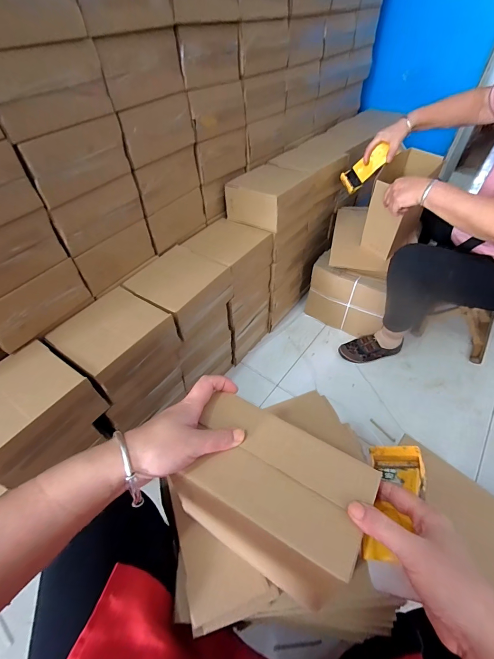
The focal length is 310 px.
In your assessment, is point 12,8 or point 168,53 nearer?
point 12,8

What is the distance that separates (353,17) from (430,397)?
1.283 metres

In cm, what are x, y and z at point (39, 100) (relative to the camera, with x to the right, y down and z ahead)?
(-32.8, -36.1, 48.9)

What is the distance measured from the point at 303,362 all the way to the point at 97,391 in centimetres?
70.4

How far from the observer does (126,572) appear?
0.361m

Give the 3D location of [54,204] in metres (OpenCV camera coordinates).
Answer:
(-0.351, -0.227, 0.566)

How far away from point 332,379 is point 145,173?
0.819 meters

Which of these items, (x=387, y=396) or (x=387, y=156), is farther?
(x=387, y=396)

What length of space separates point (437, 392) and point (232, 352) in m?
0.699

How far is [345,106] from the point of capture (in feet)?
4.110

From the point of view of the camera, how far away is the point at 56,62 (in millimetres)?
492

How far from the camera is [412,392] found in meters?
1.049

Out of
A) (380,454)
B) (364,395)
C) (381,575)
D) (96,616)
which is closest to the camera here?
(381,575)

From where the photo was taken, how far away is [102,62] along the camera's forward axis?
1.767ft

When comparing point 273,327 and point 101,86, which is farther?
point 273,327

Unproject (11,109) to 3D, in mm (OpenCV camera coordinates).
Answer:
(-352, -330, 464)

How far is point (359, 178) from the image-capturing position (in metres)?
0.948

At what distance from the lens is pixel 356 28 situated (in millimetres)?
1060

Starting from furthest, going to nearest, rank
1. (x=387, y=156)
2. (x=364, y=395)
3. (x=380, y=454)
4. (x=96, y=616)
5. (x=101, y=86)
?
1. (x=364, y=395)
2. (x=387, y=156)
3. (x=101, y=86)
4. (x=380, y=454)
5. (x=96, y=616)

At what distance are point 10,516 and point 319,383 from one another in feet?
3.003

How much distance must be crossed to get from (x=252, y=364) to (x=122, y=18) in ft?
2.973

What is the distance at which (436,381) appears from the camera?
1.065 m

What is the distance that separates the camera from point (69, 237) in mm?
618
